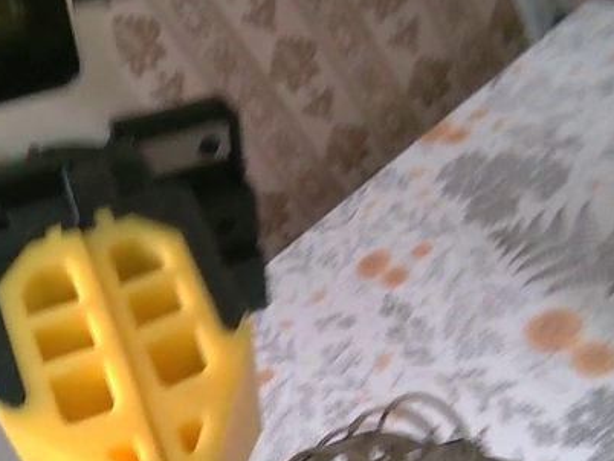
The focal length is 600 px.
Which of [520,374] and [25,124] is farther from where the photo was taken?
[520,374]

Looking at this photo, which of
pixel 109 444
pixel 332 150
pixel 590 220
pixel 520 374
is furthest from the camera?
pixel 332 150

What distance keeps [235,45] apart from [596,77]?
1.313 feet

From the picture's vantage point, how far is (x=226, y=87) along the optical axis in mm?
743

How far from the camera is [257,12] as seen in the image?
0.728 metres

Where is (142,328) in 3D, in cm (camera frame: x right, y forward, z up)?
(-3.2, 11.3, -1.9)

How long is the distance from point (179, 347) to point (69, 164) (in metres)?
0.054

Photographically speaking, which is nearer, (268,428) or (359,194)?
(268,428)

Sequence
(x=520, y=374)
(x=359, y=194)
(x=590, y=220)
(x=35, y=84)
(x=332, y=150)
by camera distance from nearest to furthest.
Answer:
(x=35, y=84) < (x=520, y=374) < (x=590, y=220) < (x=359, y=194) < (x=332, y=150)

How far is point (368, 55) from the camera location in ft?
2.622

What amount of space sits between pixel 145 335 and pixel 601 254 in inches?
18.15

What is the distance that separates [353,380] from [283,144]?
370 millimetres

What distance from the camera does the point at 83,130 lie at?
0.148m

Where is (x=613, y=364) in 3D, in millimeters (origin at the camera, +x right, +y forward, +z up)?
(208, 416, -91)

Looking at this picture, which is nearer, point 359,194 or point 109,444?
point 109,444

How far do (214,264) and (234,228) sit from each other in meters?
0.050

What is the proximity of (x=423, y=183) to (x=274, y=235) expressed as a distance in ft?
0.761

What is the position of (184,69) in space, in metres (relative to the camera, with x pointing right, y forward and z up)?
(-0.147, 0.717, 0.191)

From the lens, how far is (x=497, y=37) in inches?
33.87

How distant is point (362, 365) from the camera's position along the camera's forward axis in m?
0.538

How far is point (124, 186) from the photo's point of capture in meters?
0.133

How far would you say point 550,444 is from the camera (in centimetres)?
39.4

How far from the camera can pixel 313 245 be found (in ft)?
2.397
